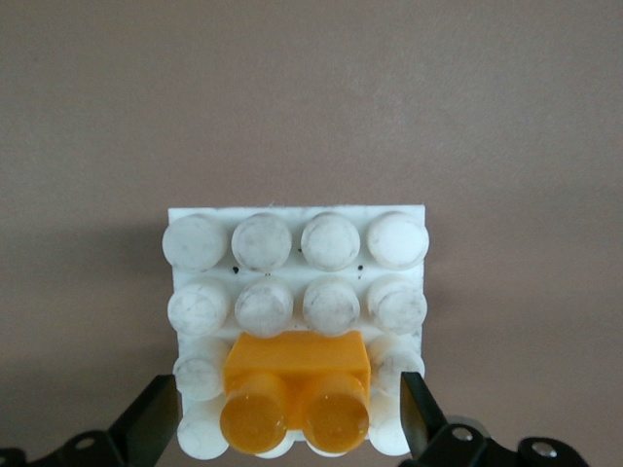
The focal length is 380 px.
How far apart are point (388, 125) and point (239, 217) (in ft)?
0.285

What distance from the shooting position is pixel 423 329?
7.98 inches

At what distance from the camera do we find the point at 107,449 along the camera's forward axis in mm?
101

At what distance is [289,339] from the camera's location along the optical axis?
185 millimetres

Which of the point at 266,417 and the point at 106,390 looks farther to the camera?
the point at 106,390

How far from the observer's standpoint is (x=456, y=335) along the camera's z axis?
203 millimetres

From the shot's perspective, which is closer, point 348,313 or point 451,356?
point 348,313

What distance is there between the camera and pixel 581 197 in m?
0.192

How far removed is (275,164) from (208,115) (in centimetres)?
4.1

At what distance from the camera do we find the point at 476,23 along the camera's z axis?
0.180 m

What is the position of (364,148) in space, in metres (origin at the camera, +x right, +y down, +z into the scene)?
(0.025, -0.045, 0.188)

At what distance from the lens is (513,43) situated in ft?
0.594

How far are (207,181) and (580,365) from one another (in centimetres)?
22.3

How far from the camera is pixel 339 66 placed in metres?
0.182

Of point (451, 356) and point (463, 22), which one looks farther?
point (451, 356)

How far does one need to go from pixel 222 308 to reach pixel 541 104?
0.187 meters

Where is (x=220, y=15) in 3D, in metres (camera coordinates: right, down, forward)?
(-0.045, -0.106, 0.178)
